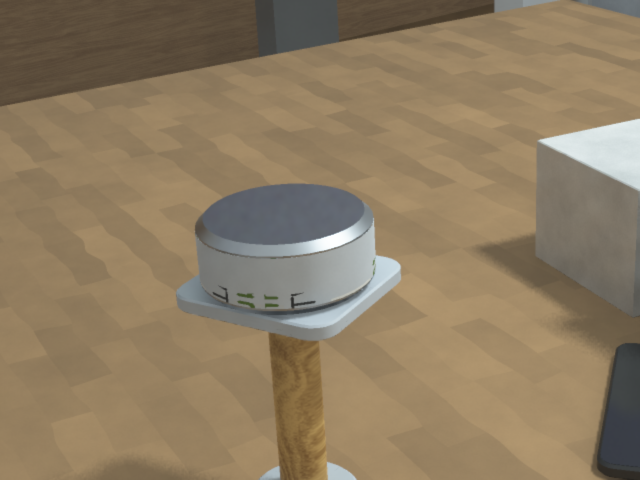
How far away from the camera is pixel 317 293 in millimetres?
564

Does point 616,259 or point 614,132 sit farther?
point 614,132

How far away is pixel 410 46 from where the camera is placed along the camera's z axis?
151.1cm

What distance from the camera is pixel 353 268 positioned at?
57.1 centimetres

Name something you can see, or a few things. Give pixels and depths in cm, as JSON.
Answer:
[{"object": "can", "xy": [286, 248], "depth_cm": 55.5}]

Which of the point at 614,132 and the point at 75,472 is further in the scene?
the point at 614,132

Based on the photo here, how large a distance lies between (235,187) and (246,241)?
0.540 metres

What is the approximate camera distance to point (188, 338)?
2.747ft

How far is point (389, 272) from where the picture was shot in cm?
60.5

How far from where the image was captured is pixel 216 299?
22.79 inches

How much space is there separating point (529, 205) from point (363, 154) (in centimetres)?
19.8

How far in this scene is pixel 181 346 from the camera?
0.827m

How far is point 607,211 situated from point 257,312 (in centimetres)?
34.3

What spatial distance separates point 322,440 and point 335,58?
0.901 meters

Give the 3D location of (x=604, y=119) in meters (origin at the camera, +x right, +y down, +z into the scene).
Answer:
(0.277, -0.117, 1.213)

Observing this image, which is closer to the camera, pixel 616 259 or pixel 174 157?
pixel 616 259

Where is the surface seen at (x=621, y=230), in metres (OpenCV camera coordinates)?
(0.198, -0.006, 0.818)

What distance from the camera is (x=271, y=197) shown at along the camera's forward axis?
610mm
